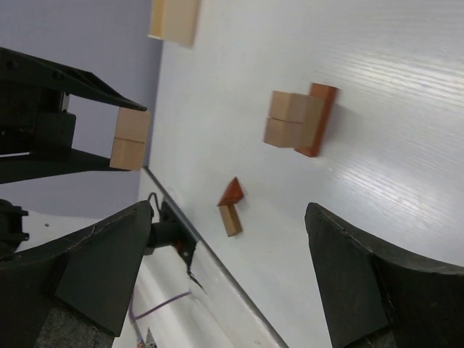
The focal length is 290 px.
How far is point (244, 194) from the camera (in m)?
0.499
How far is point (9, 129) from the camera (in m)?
0.255
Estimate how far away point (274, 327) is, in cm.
45.2
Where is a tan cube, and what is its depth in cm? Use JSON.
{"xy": [280, 134], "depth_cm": 31.5}
